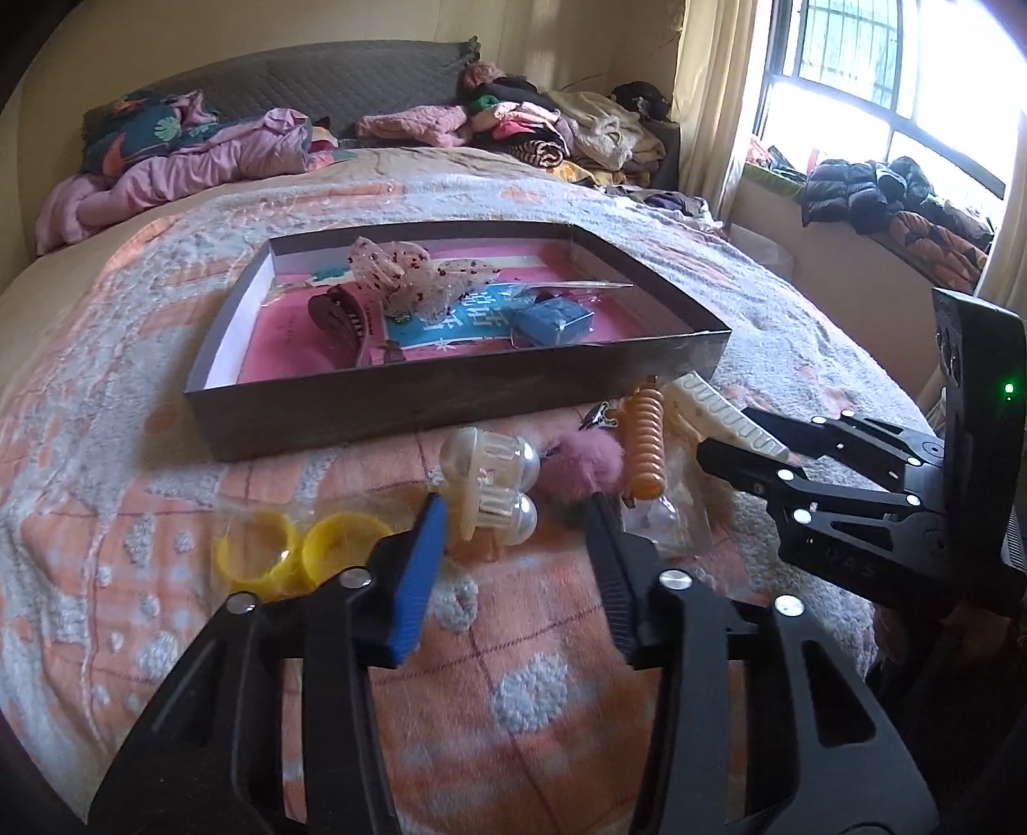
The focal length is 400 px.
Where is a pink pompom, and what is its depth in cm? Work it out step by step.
Pixel: (583, 465)
Opposite edges: (572, 431), (584, 499)
Span in pixels = √((584 - 572)² + (499 - 431)²) = 69 px
Real span ≈ 2.7 cm
Depth = focal length × real span / span in pixels = 400 × 2.7 / 69 = 15.7 cm
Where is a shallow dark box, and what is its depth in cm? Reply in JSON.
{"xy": [351, 404], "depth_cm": 15.3}
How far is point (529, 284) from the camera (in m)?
0.271
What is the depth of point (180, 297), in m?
0.257
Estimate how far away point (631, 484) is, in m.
0.146
